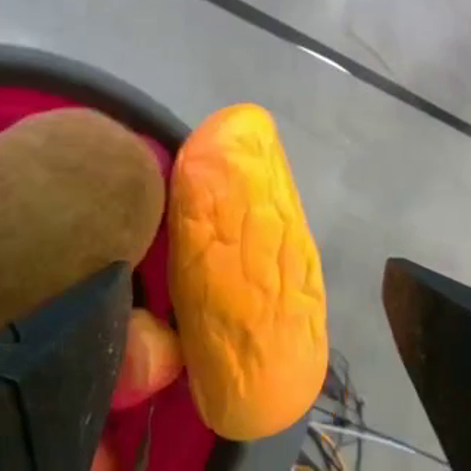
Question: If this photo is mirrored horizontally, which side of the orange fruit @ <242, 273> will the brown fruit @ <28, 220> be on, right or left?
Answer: right

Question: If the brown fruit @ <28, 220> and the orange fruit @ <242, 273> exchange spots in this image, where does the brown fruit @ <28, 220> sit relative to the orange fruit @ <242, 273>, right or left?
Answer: right

